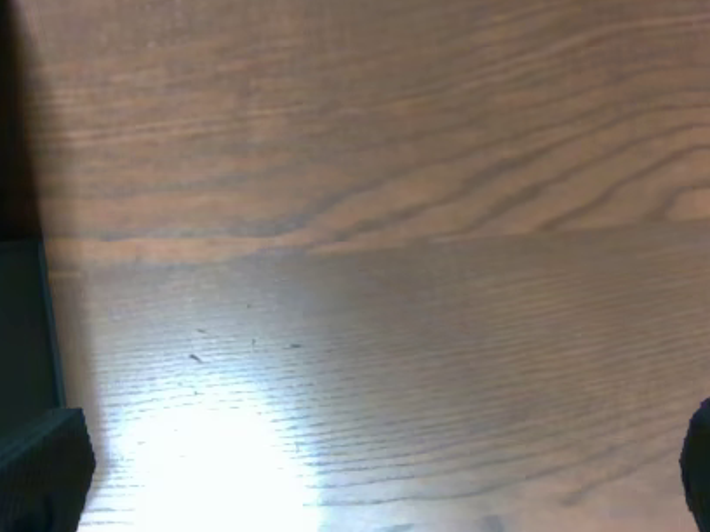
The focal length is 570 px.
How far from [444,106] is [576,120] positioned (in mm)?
81

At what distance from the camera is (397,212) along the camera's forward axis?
0.344m

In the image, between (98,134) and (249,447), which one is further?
(249,447)

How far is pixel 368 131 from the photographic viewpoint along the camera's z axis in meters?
0.338

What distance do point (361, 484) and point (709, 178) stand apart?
0.290m

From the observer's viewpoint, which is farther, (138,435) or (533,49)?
(138,435)

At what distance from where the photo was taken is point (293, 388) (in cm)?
35.6

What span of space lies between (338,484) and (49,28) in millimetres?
330

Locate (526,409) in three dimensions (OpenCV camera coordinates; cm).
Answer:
(10.9, 9.1, 36.1)

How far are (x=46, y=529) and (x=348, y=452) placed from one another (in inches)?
11.44

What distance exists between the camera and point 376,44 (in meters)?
0.332

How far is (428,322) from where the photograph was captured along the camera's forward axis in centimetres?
35.3

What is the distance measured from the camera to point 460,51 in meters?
0.334

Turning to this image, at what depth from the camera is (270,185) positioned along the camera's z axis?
13.43 inches

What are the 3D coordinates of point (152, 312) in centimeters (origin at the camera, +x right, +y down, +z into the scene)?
(-12.5, 2.8, 34.9)

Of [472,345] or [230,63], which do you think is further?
[472,345]

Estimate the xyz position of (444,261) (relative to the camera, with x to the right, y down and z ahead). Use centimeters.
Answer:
(5.5, -0.3, 34.8)

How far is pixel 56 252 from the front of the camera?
344mm

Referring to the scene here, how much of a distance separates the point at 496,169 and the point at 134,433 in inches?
10.99

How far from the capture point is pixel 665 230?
13.72 inches

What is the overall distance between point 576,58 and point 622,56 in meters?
0.028
